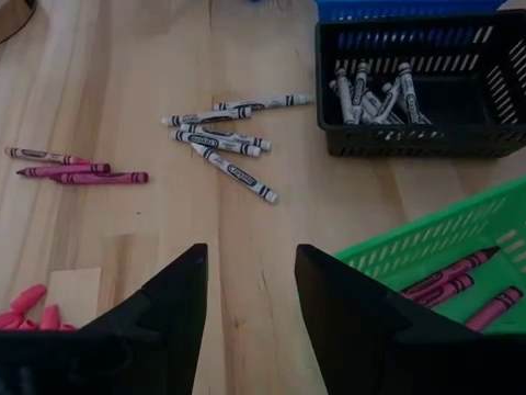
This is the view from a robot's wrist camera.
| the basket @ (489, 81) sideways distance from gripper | right by 20.7 centimeters |
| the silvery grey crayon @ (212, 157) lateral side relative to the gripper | left |
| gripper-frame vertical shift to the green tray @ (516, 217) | down by 2.8 centimeters |
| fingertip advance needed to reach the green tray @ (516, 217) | 10.3 centimeters |
